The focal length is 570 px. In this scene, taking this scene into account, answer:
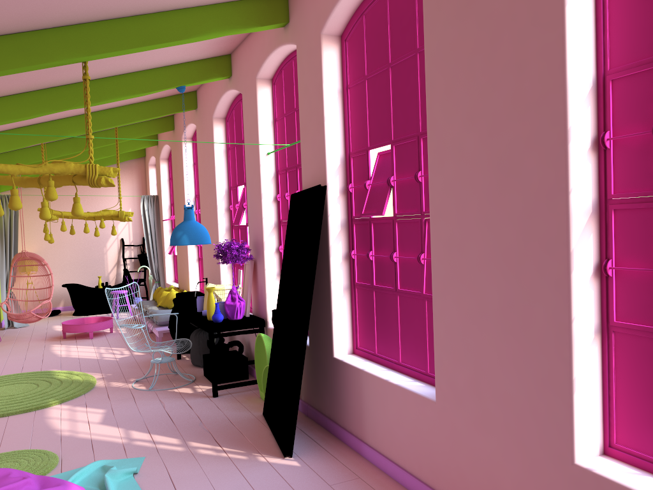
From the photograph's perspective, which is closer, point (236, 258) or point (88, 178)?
point (88, 178)

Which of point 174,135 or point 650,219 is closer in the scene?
point 650,219

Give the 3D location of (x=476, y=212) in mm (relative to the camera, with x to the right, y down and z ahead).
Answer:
(845, -218, 3183)

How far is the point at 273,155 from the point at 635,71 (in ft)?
15.0

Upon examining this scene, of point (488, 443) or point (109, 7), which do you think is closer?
point (488, 443)

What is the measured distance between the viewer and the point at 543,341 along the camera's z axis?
2.79 m

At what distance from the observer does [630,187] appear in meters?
2.55

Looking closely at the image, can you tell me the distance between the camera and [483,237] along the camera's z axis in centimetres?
314

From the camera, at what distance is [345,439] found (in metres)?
4.82

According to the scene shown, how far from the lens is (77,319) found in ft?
35.4

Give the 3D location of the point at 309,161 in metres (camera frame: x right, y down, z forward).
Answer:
(-0.16, -0.84, 5.24)

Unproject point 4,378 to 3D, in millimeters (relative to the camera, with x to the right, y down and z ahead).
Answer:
(-4186, 1653, 7358)

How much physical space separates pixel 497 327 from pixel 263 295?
395 centimetres

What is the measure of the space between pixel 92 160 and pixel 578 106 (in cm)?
394

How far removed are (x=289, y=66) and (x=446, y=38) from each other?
3077 mm

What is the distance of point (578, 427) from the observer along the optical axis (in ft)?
8.75

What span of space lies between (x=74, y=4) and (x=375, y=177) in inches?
104

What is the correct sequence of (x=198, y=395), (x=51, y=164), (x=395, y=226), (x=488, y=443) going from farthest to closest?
(x=198, y=395), (x=51, y=164), (x=395, y=226), (x=488, y=443)

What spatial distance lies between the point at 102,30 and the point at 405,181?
9.43 feet

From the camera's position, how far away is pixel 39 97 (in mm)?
6375

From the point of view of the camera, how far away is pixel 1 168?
14.6 feet

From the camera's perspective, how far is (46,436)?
17.4ft

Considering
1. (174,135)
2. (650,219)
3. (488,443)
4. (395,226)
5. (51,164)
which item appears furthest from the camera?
(174,135)
